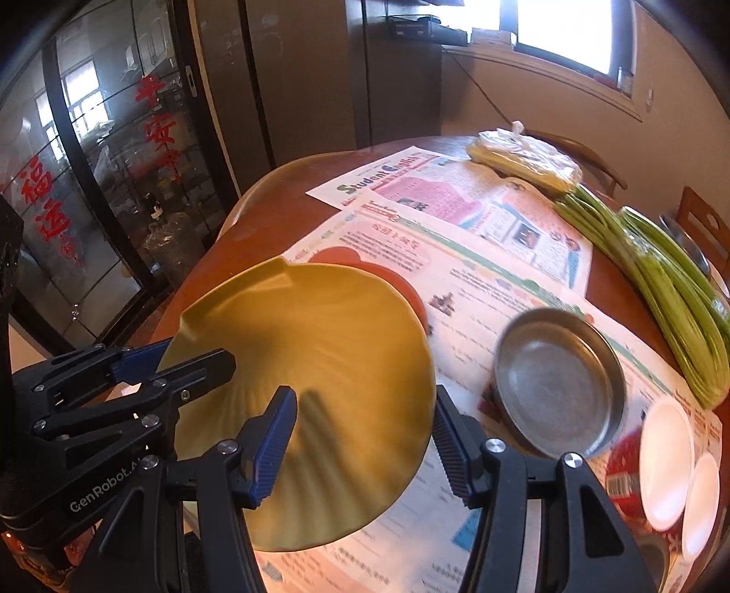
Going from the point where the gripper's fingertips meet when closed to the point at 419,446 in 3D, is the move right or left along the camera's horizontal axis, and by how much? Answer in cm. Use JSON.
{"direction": "right", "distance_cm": 2.1}

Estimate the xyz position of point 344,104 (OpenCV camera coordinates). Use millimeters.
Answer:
(-53, -634, 648)

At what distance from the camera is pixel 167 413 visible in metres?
0.078

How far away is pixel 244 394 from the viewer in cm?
13.8

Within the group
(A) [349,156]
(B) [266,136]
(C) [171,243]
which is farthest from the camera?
(C) [171,243]

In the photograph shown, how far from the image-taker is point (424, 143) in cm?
48.8

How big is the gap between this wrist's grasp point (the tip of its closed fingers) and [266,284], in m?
0.082

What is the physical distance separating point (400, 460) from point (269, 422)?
0.172 ft

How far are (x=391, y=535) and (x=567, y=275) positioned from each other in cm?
31.3

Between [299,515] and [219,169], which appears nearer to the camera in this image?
[299,515]

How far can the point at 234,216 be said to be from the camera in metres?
0.427

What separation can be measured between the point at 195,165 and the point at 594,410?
73.93 inches

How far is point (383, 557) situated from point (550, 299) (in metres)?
0.267

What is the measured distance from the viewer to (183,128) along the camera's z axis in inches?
39.13

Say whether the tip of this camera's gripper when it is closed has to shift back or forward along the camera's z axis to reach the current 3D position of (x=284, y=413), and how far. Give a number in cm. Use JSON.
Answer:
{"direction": "back", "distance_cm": 2.9}

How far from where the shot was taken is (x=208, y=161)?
50.75 inches

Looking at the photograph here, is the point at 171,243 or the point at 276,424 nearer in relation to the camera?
the point at 276,424

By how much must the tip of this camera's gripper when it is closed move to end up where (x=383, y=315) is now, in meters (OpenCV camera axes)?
(0.009, -0.038, 0.003)

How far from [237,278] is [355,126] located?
0.780m

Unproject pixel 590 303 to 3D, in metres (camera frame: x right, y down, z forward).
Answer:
(0.252, -0.017, 0.233)

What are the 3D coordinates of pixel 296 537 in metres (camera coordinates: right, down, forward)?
(-0.027, 0.090, 0.087)

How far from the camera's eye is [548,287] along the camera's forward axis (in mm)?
245

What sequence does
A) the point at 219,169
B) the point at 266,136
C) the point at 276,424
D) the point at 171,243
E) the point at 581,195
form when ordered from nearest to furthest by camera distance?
the point at 276,424 → the point at 581,195 → the point at 266,136 → the point at 171,243 → the point at 219,169

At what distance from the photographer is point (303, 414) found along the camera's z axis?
0.421ft

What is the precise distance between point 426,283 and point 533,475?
0.208 metres

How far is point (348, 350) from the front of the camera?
0.136 m

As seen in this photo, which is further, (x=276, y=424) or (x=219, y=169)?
(x=219, y=169)
